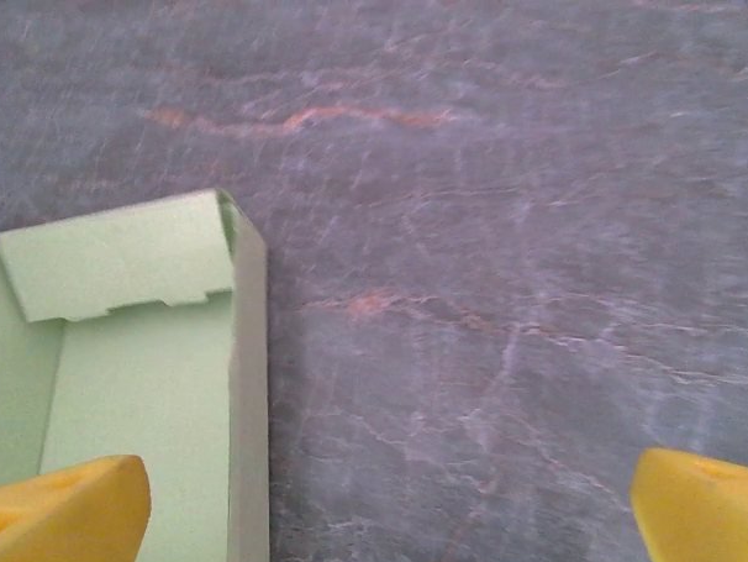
Question: how far sideways is the paper box at (122, 311) from the tool tip
Give it in cm.
Answer: 12.2 left

Question: what's the forward distance to the paper box at (122, 311) from the fingertips along the tool axis
Give it in cm.
Answer: 12.6

